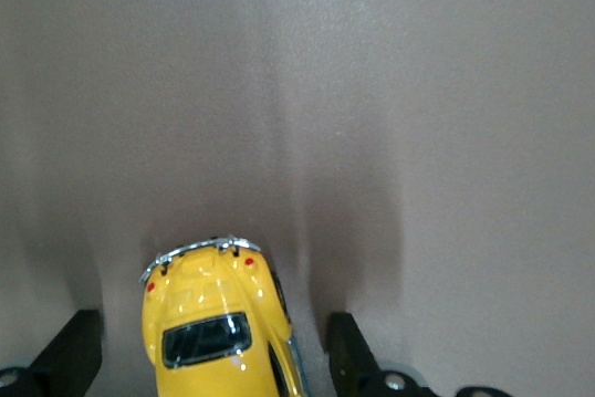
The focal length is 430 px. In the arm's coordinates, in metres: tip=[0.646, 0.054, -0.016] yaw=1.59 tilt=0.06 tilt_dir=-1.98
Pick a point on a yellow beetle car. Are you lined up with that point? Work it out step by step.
Yellow beetle car: pixel (218, 345)
Spot straight below the gripper: (218, 325)
Gap right in the image ≈ 0.004 m
Gap up in the image ≈ 0.015 m (measured in the arm's xy plane; from this camera angle, the point appears below the landing spot)
Image right, in the arm's axes = (cos(yaw), sin(yaw)) = (cos(1.59), sin(1.59)) = (-0.019, 1.000)
Image up, in the arm's axes = (-sin(yaw), cos(yaw)) = (-1.000, -0.019)
Move = gap right · image right + gap up · image up = 0.004 · (-0.019, 1.000) + 0.015 · (-1.000, -0.019) = (-0.015, 0.004) m
New position = tip + move = (0.646, 0.054) + (-0.015, 0.004) = (0.631, 0.058) m
Length of the move = √((-0.015)² + 0.004²) = 0.016 m
Lined up (within 0.02 m)? 0.016 < 0.02, so yes
